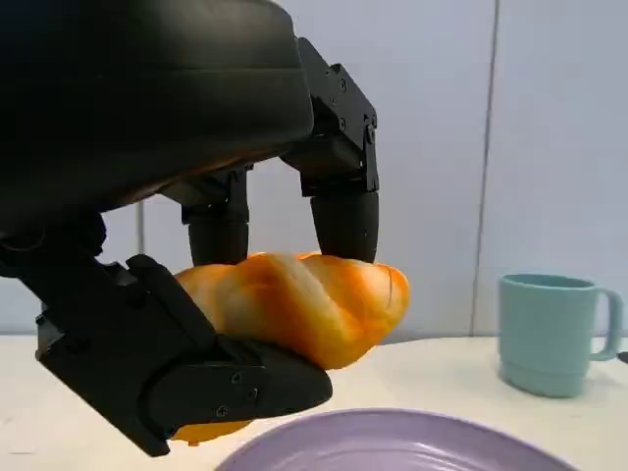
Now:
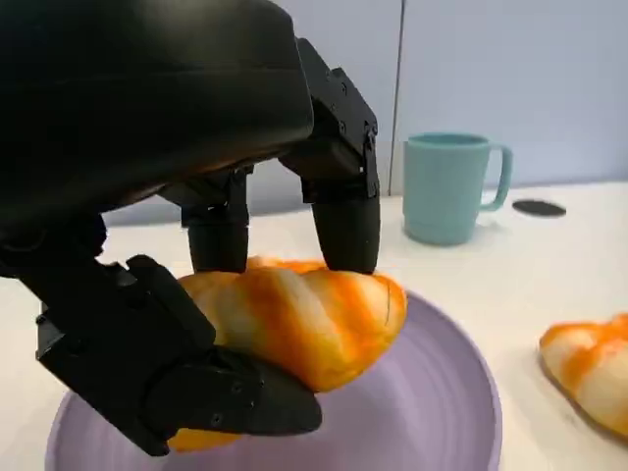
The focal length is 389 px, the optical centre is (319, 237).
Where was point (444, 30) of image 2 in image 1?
[527, 180]
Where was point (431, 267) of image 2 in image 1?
[542, 421]
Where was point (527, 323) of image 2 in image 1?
out of view
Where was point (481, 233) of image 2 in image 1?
[590, 385]
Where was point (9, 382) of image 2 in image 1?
out of view
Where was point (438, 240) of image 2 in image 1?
[542, 390]
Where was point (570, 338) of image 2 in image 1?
out of view
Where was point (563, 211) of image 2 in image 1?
out of view
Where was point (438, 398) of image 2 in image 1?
out of view
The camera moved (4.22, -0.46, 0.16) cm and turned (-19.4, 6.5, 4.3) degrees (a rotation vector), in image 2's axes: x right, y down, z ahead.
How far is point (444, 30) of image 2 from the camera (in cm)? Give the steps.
In image 1: (527, 180)
Lens distortion: small
Corrected for the turn = (527, 180) rotated by (19.4, -6.5, -4.3) degrees = (484, 24)
Disparity in x = 484 - 444 = 40 px
Pixels from centre = 484 - 319 = 165 px
Depth = (focal length * move right - pixels from centre * move ahead) / disparity = (389 * 4.22 - 165 * 0.16) / 40 = (1641.58 - 26.4) / 40 = 1615.18 / 40 = 40.4 cm
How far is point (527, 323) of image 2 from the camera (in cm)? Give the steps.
In image 1: out of view, so can't triangulate
Depth ≈ 25.4 cm
